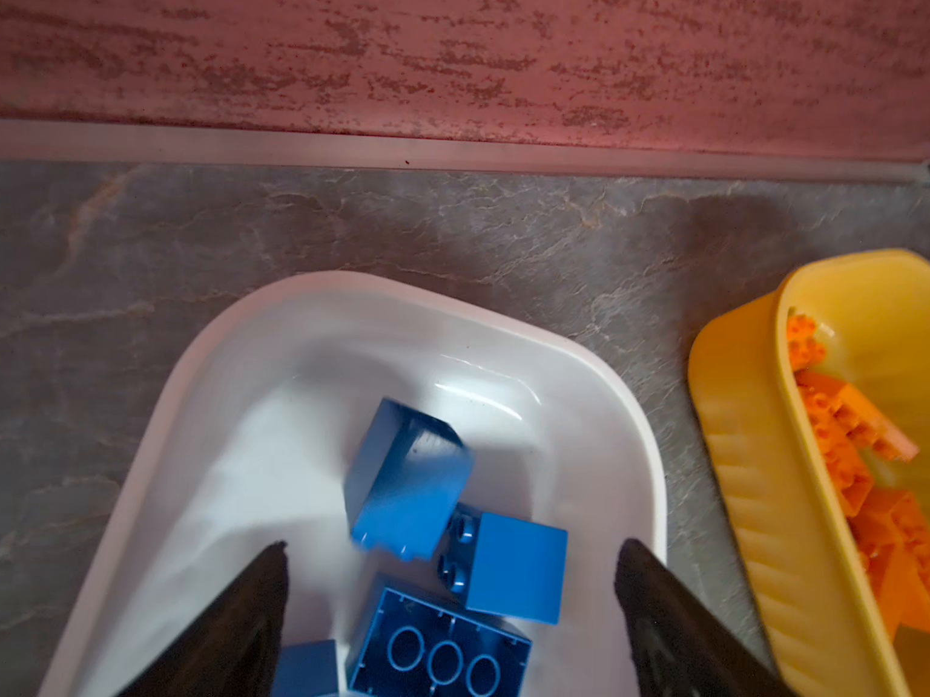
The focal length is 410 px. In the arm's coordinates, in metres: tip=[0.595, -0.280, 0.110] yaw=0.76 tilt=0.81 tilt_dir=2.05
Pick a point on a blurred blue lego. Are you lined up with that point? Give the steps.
Blurred blue lego: pixel (410, 480)
Where the gripper would land if lowered straight down: (407, 536)
Error right in the image: about 0.000 m
Error up in the image: about 0.017 m
Image right, in the arm's axes = (cos(yaw), sin(yaw)) = (cos(0.76), sin(0.76)) = (0.725, 0.689)
Image up, in the arm's axes = (-sin(yaw), cos(yaw)) = (-0.689, 0.725)
Move = error right * image right + error up * image up = 0.000 * (0.725, 0.689) + 0.017 * (-0.689, 0.725) = (-0.012, 0.012) m
New position = tip + move = (0.595, -0.280) + (-0.012, 0.012) = (0.583, -0.268) m
Length of the move = sqrt((-0.012)^2 + 0.012^2) = 0.017 m
Lined up (within 0.02 m)? 0.017 < 0.02, so yes
